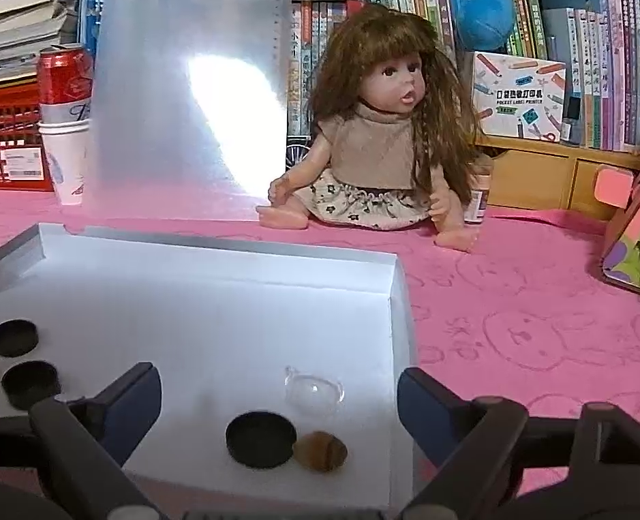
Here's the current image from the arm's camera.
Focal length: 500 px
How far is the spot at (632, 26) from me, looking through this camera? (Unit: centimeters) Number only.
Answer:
51.0
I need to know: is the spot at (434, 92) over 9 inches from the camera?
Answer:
Yes.
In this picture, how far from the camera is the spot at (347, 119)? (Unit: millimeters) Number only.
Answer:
500
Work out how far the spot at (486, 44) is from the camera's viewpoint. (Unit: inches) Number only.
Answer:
20.6
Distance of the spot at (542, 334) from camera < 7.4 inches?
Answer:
No.
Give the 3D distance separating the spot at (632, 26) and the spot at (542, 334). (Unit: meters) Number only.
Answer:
0.456
